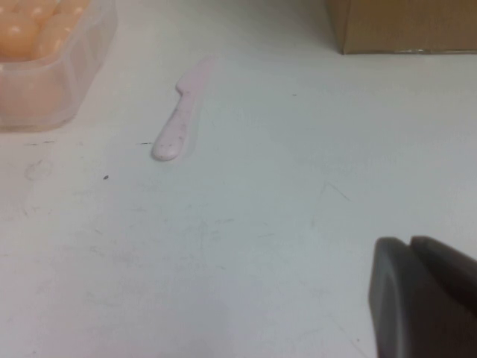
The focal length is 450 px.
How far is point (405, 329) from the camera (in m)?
0.074
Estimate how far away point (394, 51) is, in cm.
43.2
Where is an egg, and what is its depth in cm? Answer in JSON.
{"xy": [33, 13], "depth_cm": 43.8}
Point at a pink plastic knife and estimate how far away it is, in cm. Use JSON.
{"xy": [171, 139], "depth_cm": 34.5}
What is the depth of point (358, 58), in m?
0.432
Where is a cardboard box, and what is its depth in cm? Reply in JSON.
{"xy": [433, 26], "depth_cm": 41.3}
